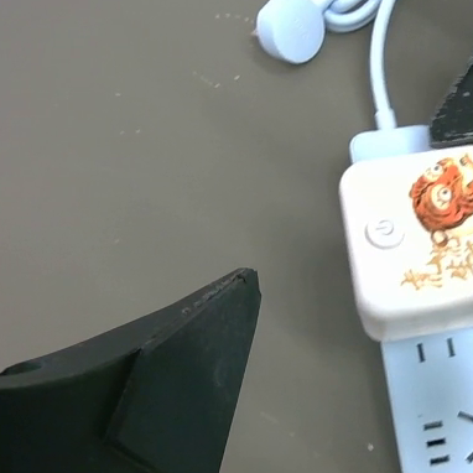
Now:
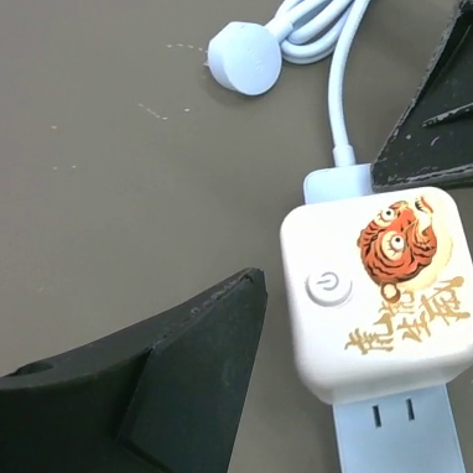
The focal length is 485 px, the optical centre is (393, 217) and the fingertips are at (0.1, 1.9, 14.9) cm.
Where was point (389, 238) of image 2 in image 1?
[437, 191]
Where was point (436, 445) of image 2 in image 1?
out of view
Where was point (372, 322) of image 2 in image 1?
[424, 263]
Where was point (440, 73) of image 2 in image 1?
out of view
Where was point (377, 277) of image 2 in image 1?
[427, 225]
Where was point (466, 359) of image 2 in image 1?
out of view
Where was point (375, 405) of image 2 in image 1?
[420, 342]
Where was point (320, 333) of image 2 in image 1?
[378, 272]
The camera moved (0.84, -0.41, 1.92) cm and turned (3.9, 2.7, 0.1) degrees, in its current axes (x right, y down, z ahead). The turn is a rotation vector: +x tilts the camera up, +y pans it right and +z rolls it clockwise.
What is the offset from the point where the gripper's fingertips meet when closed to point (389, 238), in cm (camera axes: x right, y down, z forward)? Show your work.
In image 1: (437, 191)
Lens distortion: small
With the camera's turn undone = (437, 191) rotated by (-3.9, -2.7, -0.1) degrees = (414, 224)
Parallax in x = 414 - 389 = 25 px
Pixels from centre = 414 - 393 = 21 px
Depth = (focal length * move right - pixels from centre * move ahead) / parallax = (485 * 0.84 - 21 * 1.92) / 25 = (407.4 - 40.32) / 25 = 367.08 / 25 = 14.7 cm
Right of the camera = (x - centre x) * depth / focal length = (389 - 393) * 14.7 / 485 = -0.1 cm
Down from the camera = (y - centre y) * depth / focal length = (238 - 217) * 14.7 / 485 = 0.6 cm
Offset = (right, down, depth) - fingertips = (-0.1, 0.6, 14.7) - (0.1, 1.9, 14.9) = (-0.2, -1.3, -0.2) cm
If I closed now, would that point be between the fingertips? maybe
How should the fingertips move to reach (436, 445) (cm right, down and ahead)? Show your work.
In image 1: out of view, so can't triangulate
Depth ≈ 17.6 cm
Right of the camera = (x - centre x) * depth / focal length = (436 - 393) * 17.6 / 485 = 1.6 cm
Down from the camera = (y - centre y) * depth / focal length = (445 - 217) * 17.6 / 485 = 8.3 cm
Offset = (right, down, depth) - fingertips = (1.6, 8.3, 17.6) - (0.1, 1.9, 14.9) = (1.5, 6.4, 2.7) cm
If I closed now, would that point be between the fingertips? no
